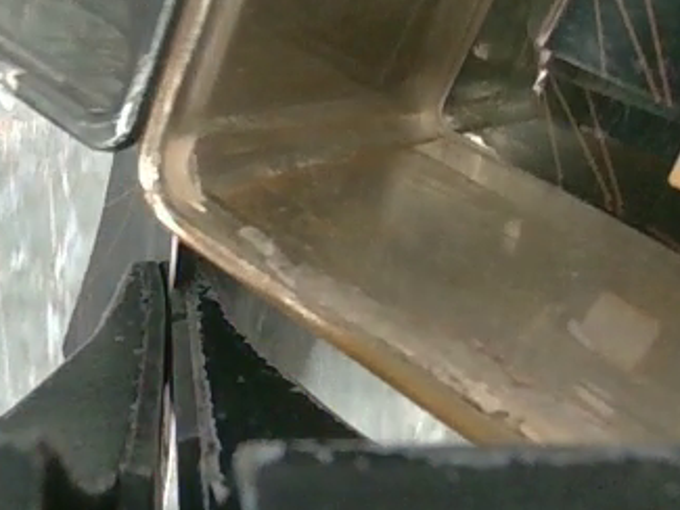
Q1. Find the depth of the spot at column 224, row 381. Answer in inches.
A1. 3.7 inches

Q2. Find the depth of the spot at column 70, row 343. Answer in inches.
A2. 7.6 inches

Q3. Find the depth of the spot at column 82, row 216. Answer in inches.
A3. 7.2 inches

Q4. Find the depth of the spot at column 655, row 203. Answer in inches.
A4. 5.2 inches

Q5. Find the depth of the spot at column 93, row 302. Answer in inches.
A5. 7.3 inches

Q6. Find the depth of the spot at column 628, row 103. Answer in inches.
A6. 5.1 inches

